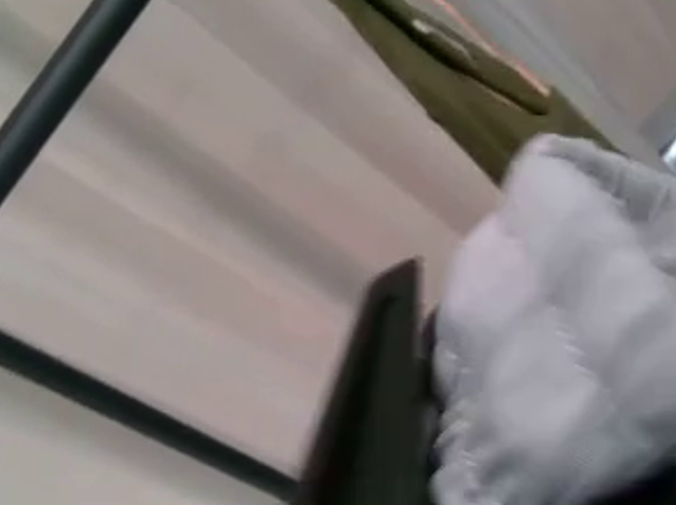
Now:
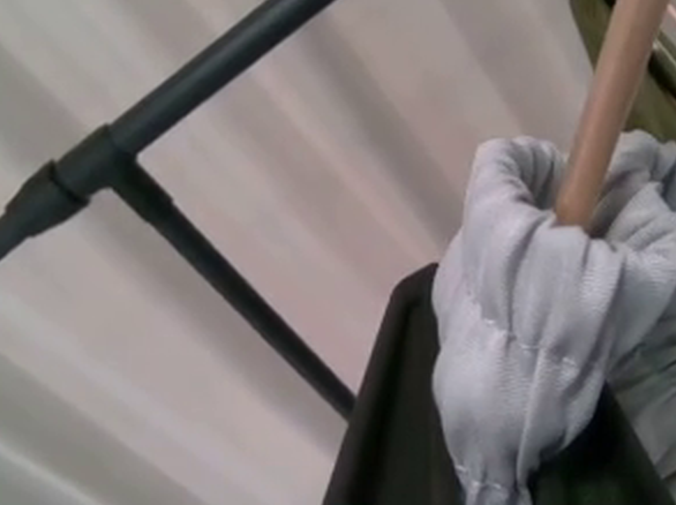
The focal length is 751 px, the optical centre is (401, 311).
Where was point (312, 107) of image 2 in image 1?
[154, 197]
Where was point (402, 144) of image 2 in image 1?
[256, 206]
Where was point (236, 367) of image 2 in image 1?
[163, 478]
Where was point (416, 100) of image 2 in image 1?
[255, 160]
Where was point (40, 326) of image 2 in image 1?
out of view
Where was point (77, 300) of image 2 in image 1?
out of view
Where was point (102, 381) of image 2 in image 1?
out of view
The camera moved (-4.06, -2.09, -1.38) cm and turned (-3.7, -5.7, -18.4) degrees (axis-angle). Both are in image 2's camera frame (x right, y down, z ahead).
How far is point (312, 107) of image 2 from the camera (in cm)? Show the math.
Match in image 1: (154, 197)
Lens distortion: small
Without the rotation = (154, 197) rotated by (3.7, 5.7, 18.4) degrees = (285, 91)
Disparity in x = 285 - 312 = -27 px
Pixels from centre = 285 - 401 = -116 px
Depth = (focal length × move right - pixels from centre × move ahead) / disparity = (751 × (-4.06) - (-116) × (-1.38)) / (-27) = (-3049.06 - 160.08) / (-27) = -3209.14 / (-27) = 118.9 cm
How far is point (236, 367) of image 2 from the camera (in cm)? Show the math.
Match in image 1: (163, 478)
Lens distortion: small
Without the rotation = (163, 478) rotated by (3.7, 5.7, 18.4) degrees = (212, 356)
Disparity in x = 212 - 236 = -24 px
Pixels from centre = 212 - 401 = -189 px
Depth = (focal length × move right - pixels from centre × move ahead) / disparity = (751 × (-4.06) - (-189) × (-1.38)) / (-24) = (-3049.06 - 260.82) / (-24) = -3309.88 / (-24) = 137.9 cm
